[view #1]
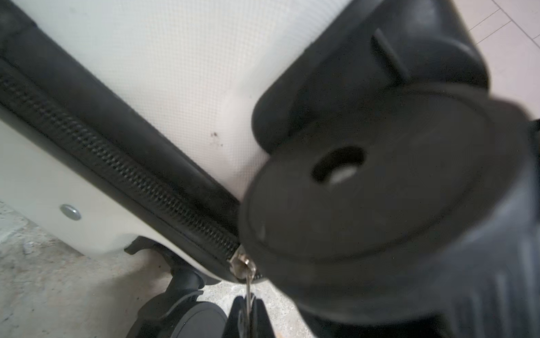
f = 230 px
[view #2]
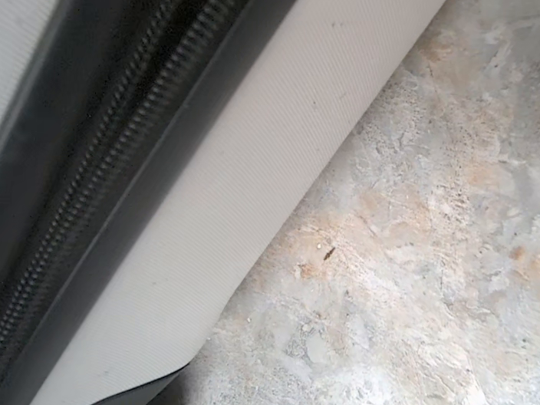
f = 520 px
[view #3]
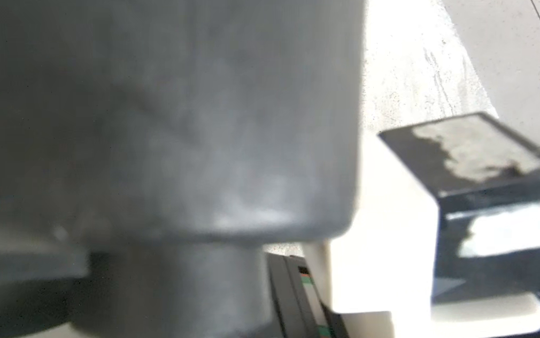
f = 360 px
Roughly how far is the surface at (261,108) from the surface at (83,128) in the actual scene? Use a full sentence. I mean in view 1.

The distance separating the surface at (261,108) and the surface at (83,128) is roughly 0.056 m.

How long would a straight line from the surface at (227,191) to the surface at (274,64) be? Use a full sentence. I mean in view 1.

The estimated distance from the surface at (274,64) to the surface at (227,191) is 0.047 m.

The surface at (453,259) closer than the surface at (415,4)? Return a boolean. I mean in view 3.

True

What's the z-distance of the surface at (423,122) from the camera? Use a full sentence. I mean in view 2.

Along the camera's viewing axis, the surface at (423,122) is 0.195 m out.

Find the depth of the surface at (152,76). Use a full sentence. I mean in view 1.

The distance between the lens and the surface at (152,76) is 0.063 m.

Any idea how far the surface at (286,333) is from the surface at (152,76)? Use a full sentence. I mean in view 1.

The direct distance between the surface at (286,333) and the surface at (152,76) works out to 0.250 m.

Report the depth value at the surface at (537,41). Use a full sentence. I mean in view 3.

The camera is separated from the surface at (537,41) by 0.555 m.

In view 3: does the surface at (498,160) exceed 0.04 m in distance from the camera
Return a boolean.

True

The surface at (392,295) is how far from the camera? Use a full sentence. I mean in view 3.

The photo places the surface at (392,295) at a depth of 0.083 m.

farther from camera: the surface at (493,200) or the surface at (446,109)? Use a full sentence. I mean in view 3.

Seen from the camera, of the surface at (493,200) and the surface at (446,109) the further one is the surface at (446,109).

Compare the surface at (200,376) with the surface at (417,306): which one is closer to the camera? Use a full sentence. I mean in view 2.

Between the surface at (200,376) and the surface at (417,306), the lens is nearest to the surface at (417,306).

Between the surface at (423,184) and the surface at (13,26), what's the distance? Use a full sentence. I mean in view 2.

The 3D distance between the surface at (423,184) and the surface at (13,26) comes to 0.150 m.

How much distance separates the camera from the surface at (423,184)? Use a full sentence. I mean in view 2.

The surface at (423,184) has a depth from the camera of 0.197 m.

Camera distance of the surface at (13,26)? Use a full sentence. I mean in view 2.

The distance between the camera and the surface at (13,26) comes out to 0.087 m.

